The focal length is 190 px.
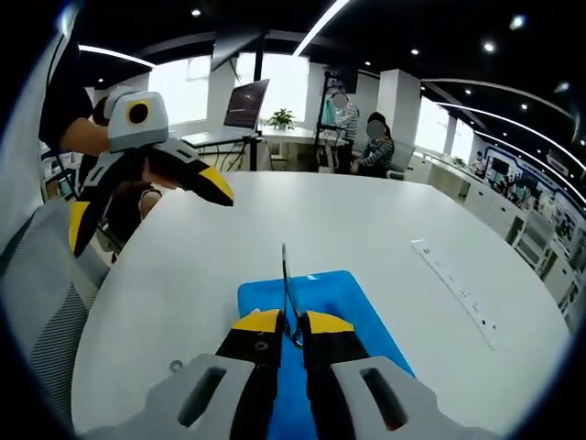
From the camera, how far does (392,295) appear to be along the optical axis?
0.239 metres

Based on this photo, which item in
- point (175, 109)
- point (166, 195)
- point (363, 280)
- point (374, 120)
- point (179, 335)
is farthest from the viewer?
point (175, 109)

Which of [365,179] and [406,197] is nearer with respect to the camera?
[406,197]

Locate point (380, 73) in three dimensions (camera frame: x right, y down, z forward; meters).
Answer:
(1.999, -3.469, 3.148)

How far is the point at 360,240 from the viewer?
1.160 feet

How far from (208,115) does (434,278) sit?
15.250 ft

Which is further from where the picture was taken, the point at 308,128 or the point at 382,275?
the point at 308,128

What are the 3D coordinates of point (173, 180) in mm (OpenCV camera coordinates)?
(-139, -50, 187)

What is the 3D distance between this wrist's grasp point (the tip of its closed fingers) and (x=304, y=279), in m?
0.069

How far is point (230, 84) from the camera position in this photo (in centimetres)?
327.7

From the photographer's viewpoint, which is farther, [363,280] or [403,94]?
[403,94]

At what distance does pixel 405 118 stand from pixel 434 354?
14.749 ft

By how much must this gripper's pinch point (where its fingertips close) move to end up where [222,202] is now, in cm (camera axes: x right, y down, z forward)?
(-7.2, -8.2, 4.8)

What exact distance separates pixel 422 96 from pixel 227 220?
17.661 feet

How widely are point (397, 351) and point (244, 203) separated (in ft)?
1.354

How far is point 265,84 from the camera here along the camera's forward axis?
24.36 inches

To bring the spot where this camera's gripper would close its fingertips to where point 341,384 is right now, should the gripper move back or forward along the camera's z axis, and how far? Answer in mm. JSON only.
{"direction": "back", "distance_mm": 81}

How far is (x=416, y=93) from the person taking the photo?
290.4cm

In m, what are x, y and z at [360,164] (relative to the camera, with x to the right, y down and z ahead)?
(0.730, -0.651, 1.982)

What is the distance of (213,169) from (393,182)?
2.568 ft

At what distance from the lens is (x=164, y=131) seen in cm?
16.6

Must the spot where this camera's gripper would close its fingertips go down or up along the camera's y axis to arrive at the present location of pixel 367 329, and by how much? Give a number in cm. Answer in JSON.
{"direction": "down", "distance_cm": 4.3}

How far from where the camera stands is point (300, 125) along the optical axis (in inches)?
154.92

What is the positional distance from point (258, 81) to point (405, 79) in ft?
13.389

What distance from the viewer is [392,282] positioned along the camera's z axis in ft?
0.855

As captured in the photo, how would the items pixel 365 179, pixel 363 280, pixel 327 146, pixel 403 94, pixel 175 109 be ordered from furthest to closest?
pixel 175 109, pixel 403 94, pixel 327 146, pixel 365 179, pixel 363 280

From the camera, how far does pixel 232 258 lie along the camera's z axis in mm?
282
